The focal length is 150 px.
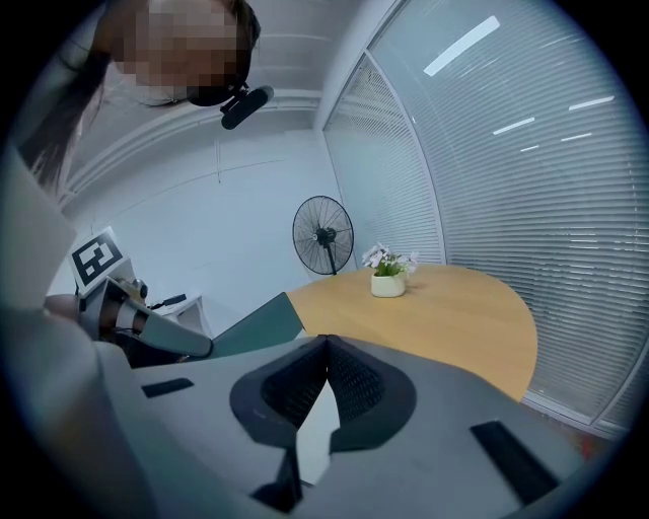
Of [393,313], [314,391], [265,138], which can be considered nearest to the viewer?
[314,391]

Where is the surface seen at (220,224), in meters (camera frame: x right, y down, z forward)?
(-1.255, -0.413, 1.561)

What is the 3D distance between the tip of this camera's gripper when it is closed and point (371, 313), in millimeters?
378

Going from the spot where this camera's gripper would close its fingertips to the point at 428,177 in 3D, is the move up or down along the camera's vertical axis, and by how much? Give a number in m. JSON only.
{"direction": "up", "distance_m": 0.507}

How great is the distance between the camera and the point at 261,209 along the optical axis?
1.68 metres

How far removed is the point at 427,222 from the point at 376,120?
842mm

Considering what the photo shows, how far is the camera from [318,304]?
60.5 cm

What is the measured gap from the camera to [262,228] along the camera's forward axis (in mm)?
1693

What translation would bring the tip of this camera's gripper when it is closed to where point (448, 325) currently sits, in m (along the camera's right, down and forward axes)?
(0.285, 0.099, 0.175)

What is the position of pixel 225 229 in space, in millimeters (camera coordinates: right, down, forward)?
(-1191, -353, 1582)

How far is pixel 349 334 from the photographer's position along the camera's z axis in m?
0.37

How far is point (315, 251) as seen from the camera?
5.140 feet

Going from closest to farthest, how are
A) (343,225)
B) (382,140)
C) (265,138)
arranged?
1. (382,140)
2. (343,225)
3. (265,138)

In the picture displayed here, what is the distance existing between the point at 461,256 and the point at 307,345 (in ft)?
3.01

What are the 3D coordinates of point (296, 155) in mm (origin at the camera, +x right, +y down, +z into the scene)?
(-404, -1359, 1753)

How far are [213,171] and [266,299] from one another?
1.73 metres

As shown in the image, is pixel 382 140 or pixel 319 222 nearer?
pixel 382 140

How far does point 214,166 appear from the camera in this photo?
1.49 meters

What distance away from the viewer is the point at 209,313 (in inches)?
61.06

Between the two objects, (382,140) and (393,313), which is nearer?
(393,313)

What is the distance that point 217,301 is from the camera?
5.188ft

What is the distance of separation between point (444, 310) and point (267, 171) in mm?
2099

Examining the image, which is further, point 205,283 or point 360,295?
point 205,283

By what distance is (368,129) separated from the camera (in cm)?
97.1

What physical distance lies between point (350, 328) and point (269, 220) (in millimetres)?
1648

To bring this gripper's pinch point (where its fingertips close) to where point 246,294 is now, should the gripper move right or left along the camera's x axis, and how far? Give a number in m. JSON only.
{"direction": "left", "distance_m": 0.955}

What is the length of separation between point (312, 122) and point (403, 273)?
240.4 cm
